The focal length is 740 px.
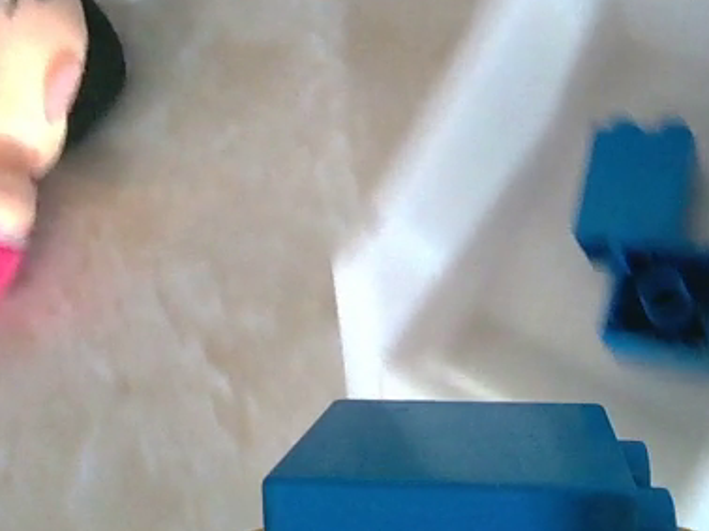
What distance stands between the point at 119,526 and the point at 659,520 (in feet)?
0.954

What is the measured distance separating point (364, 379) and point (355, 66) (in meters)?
0.160

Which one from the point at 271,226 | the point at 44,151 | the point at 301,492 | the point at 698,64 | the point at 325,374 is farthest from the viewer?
the point at 44,151

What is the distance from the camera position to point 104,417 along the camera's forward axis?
34.3 cm

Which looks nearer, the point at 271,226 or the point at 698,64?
the point at 698,64

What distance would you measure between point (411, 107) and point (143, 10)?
0.607 feet

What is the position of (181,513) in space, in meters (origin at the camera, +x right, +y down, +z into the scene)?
(-0.071, 0.102, 0.308)

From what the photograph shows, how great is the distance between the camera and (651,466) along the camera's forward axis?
224 mm

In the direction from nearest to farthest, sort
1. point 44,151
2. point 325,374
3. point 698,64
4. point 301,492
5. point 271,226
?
point 301,492 → point 698,64 → point 325,374 → point 271,226 → point 44,151

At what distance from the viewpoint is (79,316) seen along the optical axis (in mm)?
369

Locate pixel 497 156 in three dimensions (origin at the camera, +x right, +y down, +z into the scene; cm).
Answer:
(4.6, -3.5, 23.5)

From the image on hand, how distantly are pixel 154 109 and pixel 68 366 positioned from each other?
0.133 metres

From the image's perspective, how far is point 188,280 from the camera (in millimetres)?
343

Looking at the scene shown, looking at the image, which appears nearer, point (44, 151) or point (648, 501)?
point (648, 501)

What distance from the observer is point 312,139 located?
1.091ft

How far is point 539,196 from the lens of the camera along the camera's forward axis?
0.873 ft

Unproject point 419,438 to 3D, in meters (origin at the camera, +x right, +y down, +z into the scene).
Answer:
(0.008, 0.020, 0.086)

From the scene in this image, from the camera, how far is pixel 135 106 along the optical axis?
0.394m

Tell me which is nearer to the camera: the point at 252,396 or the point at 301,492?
the point at 301,492

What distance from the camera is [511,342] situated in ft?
0.851

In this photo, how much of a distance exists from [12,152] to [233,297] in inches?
4.94

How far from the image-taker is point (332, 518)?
73 millimetres

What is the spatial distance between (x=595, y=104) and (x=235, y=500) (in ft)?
0.679
